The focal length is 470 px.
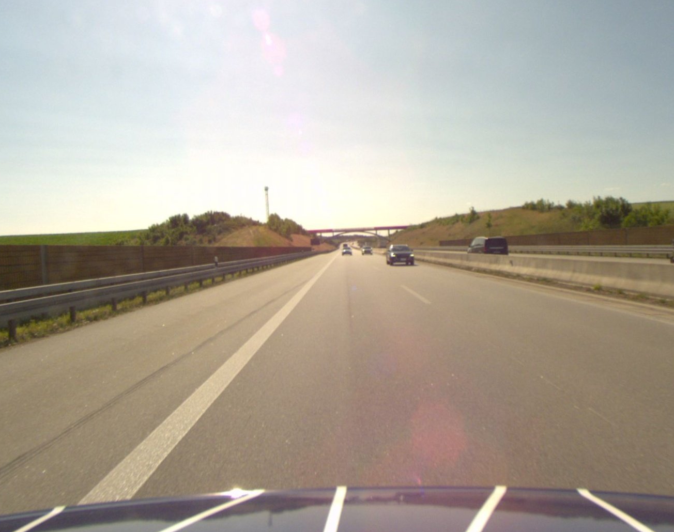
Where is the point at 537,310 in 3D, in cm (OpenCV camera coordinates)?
(473, 103, 1107)

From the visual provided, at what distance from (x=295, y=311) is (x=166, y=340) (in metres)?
4.01

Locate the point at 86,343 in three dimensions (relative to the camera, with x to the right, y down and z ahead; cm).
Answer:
(-469, 144, 892)

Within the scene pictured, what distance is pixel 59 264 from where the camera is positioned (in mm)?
13086

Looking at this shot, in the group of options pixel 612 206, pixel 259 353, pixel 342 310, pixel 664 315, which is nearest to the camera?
pixel 259 353

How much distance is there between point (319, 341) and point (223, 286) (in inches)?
526

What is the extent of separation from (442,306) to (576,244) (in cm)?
3670

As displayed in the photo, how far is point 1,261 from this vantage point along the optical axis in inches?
431

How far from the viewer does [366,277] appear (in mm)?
23994

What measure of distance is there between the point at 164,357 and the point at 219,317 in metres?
4.15

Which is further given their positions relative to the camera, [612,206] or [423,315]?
[612,206]

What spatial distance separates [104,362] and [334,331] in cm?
405

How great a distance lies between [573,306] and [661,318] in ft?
6.59

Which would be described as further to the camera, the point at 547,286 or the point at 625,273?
the point at 547,286

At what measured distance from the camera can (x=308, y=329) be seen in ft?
31.1

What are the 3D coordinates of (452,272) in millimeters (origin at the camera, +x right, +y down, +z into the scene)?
(6204, 364, 25175)

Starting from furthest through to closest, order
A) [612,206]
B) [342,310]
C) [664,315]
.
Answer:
[612,206] > [342,310] > [664,315]

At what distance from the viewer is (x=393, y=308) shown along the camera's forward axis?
1221cm

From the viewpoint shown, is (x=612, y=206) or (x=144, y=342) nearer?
(x=144, y=342)

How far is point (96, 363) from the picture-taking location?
288 inches

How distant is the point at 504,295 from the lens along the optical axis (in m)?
14.4

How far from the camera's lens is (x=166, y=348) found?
828 cm

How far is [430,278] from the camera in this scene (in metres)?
22.2
